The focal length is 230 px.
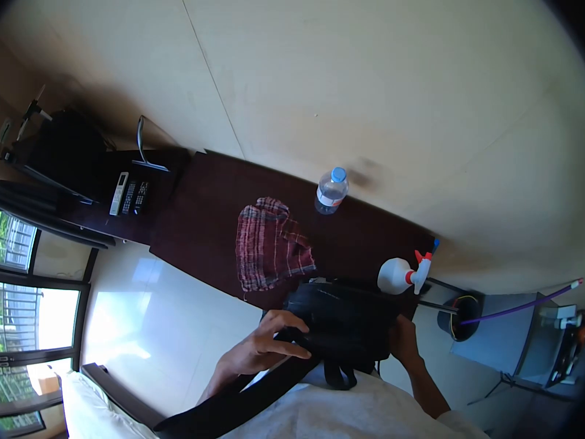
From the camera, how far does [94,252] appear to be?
4.212 feet

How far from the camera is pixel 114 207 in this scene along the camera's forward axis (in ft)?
2.343

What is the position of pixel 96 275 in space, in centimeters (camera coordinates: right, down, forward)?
(-159.8, 45.4, 127.6)

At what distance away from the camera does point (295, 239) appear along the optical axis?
0.629 meters

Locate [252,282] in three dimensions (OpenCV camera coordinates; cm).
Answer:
(-11.2, 17.9, 61.7)

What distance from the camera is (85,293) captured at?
120.1 cm

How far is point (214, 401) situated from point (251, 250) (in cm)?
43.6

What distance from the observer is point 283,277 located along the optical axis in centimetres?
62.3

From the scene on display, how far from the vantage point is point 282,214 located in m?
0.665

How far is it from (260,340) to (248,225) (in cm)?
41.5

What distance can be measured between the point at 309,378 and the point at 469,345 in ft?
5.315

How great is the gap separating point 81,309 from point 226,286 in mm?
1781

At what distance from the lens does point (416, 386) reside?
31.3 centimetres

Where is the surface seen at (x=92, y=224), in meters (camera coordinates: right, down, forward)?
(-0.894, 0.016, 0.713)

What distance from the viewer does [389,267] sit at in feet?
1.831

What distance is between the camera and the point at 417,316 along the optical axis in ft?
4.024
